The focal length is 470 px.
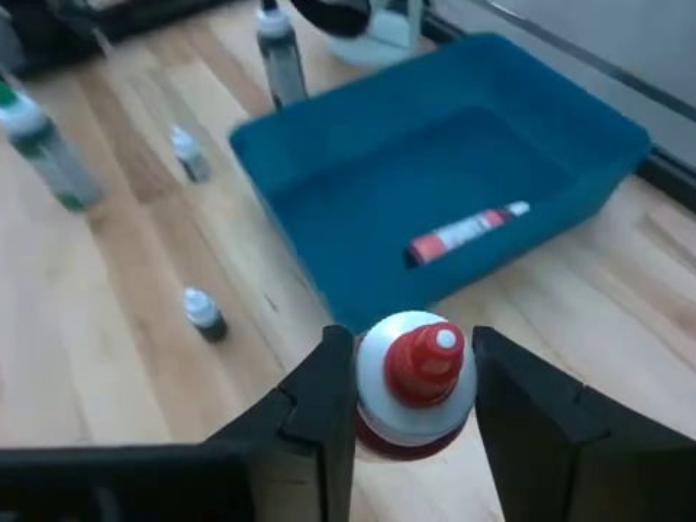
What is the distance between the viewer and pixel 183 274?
0.37m

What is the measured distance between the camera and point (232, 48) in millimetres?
562

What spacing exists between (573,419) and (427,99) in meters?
0.40

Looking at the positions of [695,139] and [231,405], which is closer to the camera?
[231,405]

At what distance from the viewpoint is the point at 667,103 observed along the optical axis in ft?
5.77

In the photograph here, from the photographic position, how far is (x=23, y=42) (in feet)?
1.77

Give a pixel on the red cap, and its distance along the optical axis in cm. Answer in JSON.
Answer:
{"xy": [421, 360], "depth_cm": 8.6}

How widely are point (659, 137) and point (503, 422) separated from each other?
197.7cm

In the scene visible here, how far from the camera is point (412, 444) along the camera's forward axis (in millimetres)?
100

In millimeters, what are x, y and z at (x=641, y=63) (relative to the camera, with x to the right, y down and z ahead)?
(1251, -843, 1933)

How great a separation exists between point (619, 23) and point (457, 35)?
2.18 metres

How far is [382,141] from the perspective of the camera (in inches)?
16.97

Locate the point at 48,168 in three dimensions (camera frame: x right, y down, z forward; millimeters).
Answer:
(-237, -73, 380)

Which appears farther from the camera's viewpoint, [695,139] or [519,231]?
[695,139]

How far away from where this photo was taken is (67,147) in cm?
38.6

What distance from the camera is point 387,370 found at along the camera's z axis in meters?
0.09

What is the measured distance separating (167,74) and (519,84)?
0.38 metres

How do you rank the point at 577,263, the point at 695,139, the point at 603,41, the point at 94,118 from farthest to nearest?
the point at 603,41, the point at 695,139, the point at 94,118, the point at 577,263
